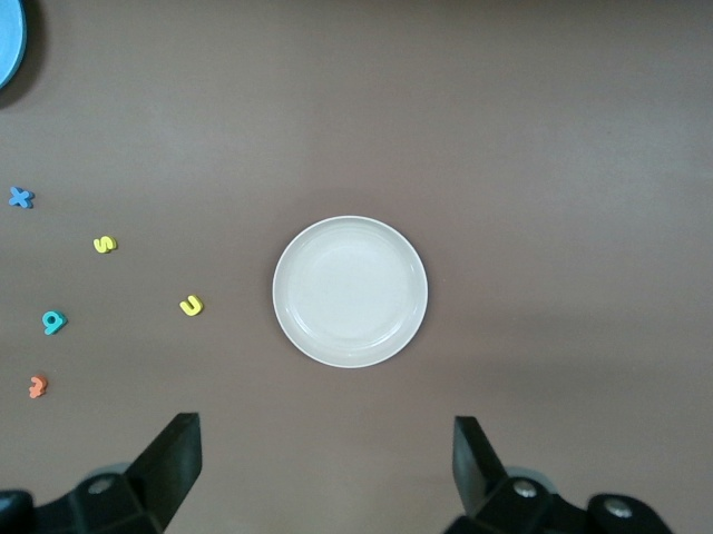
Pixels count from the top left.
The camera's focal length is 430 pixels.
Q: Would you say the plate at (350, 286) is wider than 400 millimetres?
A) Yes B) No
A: B
